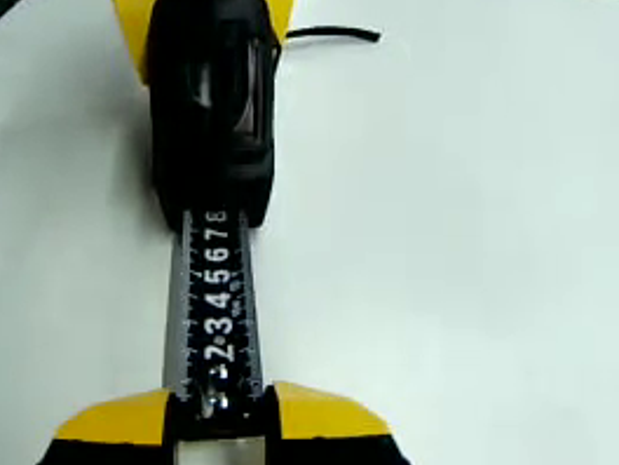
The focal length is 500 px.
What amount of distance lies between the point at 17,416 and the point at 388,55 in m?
0.307

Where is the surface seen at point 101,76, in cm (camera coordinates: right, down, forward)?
(-13.0, -9.7, 28.1)

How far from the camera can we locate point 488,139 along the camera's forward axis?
25.7 centimetres

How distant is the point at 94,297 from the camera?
0.530ft

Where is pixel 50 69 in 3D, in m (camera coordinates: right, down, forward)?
(-0.171, -0.106, 0.284)

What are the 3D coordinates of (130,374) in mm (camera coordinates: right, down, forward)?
(-53, 45, 142)

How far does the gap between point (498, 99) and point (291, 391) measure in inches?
9.96

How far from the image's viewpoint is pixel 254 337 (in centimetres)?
14.1

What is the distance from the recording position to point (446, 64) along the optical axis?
32.7 centimetres

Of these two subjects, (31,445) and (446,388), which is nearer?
(31,445)

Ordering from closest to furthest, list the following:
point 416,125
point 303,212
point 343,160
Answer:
point 303,212 < point 343,160 < point 416,125

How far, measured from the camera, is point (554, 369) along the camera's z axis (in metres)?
0.156

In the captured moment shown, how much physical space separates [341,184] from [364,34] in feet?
0.571

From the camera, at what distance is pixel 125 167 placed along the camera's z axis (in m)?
0.215

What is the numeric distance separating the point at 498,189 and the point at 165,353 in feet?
0.544

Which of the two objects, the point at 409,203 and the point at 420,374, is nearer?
the point at 420,374

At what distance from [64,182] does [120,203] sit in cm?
3.3

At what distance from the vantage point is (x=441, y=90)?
295 millimetres

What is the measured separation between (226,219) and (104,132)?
0.104m

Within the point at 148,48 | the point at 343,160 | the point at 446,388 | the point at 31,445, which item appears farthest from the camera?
the point at 343,160

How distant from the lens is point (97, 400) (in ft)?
0.441

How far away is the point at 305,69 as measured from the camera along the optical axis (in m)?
0.303
